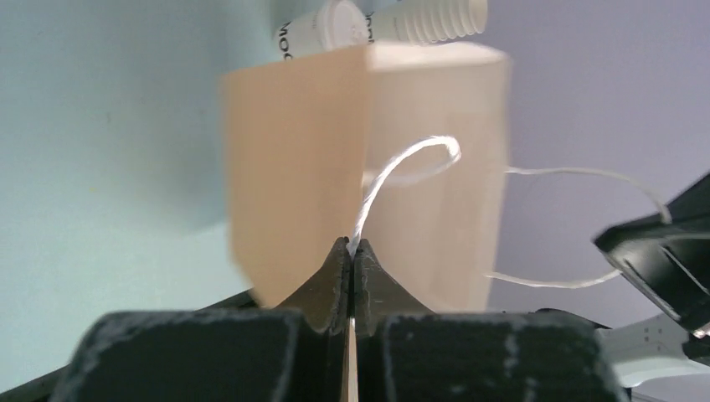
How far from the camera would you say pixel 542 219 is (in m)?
0.78

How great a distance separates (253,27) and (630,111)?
0.68m

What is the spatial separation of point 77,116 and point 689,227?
481mm

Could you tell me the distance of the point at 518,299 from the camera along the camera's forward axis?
0.84m

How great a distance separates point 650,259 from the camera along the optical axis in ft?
0.69

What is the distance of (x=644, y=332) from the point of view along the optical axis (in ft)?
1.34

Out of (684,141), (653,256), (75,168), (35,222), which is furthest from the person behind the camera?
(684,141)

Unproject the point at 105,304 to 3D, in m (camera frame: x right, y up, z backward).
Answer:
(-0.259, -0.105, -0.368)

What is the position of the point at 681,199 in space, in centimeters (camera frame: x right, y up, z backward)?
(19.8, 0.2, -21.7)

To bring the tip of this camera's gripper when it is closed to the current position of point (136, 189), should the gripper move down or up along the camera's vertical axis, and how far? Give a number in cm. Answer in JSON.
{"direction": "up", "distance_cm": 3.2}

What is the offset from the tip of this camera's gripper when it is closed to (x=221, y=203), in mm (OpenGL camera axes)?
(-177, 16, -324)

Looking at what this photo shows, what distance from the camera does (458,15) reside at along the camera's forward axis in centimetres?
58.7

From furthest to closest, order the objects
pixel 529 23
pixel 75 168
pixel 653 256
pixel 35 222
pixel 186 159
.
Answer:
pixel 529 23 → pixel 186 159 → pixel 75 168 → pixel 35 222 → pixel 653 256

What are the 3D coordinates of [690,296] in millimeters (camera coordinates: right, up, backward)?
(204, -57, -218)

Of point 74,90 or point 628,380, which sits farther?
point 628,380

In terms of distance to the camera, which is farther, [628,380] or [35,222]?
[628,380]

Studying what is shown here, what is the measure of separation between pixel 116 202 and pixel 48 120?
3.67 inches

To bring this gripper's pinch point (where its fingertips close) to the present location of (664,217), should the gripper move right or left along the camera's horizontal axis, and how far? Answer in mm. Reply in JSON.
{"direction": "right", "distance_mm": 177}

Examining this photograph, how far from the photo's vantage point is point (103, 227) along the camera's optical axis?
0.36 m

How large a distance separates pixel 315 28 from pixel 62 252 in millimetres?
377

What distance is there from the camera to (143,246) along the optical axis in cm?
39.5

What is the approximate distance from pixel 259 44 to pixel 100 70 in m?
0.22

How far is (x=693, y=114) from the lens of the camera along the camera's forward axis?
0.62 m

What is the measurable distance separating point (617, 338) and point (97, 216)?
61.1 centimetres

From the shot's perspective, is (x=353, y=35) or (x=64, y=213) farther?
(x=353, y=35)

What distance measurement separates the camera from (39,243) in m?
0.32

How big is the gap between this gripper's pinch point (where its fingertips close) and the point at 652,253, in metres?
0.19
